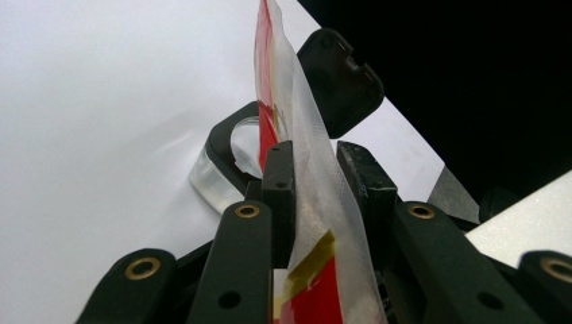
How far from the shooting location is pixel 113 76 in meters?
0.29

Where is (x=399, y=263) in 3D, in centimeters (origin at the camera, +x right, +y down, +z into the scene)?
(3.0, 2.7, 7.5)

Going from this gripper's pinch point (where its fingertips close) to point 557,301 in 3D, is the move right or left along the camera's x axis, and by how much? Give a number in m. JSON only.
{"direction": "right", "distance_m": 0.041}

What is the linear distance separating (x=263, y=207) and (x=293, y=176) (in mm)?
18

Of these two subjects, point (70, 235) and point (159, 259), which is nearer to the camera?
point (159, 259)

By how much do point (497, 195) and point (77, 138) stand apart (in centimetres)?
48.8

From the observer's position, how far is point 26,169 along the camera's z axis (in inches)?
8.86

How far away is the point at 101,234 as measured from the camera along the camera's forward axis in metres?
0.23

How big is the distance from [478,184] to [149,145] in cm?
133.7

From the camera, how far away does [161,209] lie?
0.844 ft

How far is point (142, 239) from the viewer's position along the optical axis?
241 millimetres

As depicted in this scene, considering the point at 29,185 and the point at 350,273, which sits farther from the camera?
the point at 29,185

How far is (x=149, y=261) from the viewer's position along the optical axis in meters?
0.06

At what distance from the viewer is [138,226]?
0.801ft

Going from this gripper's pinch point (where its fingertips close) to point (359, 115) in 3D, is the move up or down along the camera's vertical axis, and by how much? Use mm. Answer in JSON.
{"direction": "up", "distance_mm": 41}

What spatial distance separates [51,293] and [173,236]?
0.09 metres

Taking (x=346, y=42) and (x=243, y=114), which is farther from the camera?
(x=243, y=114)

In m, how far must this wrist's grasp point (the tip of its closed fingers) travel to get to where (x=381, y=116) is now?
0.37

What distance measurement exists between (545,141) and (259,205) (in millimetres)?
1208

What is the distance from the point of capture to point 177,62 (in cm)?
32.6

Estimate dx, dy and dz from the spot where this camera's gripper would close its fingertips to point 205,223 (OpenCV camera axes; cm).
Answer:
(-8.4, 5.1, 15.8)

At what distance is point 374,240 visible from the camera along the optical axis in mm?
83

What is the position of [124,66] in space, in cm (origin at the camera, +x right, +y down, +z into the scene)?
(-16.3, -9.6, 29.6)

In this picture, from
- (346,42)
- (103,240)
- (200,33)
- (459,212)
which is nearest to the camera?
(346,42)

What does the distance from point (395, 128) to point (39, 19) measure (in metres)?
0.45

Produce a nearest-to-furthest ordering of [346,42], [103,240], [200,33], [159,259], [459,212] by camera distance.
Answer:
[159,259] → [346,42] → [103,240] → [200,33] → [459,212]

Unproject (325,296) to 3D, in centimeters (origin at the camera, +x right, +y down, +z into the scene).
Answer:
(1.1, 3.6, 7.8)
